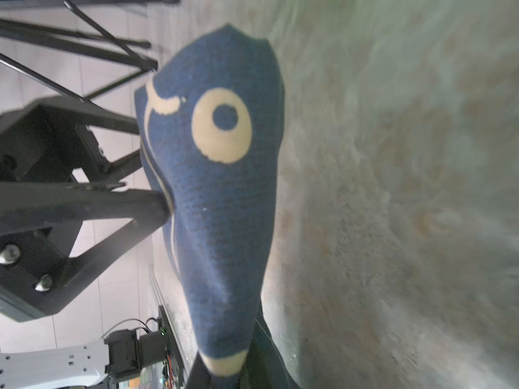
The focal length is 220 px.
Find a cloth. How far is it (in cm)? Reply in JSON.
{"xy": [210, 104], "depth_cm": 5.4}
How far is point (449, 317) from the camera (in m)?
0.08
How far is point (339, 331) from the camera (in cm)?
12.8
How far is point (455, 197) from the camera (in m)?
0.08
